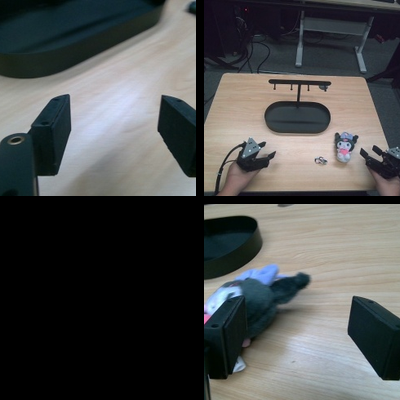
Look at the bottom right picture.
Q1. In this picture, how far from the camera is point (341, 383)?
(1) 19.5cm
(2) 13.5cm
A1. 2

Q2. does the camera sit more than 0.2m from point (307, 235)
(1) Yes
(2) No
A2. 1

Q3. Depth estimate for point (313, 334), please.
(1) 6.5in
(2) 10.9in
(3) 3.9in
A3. 1

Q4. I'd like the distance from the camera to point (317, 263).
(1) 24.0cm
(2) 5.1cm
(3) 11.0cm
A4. 1

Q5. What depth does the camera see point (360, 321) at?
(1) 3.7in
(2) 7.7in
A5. 1

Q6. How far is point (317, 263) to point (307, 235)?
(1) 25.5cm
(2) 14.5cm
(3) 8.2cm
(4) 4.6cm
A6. 3

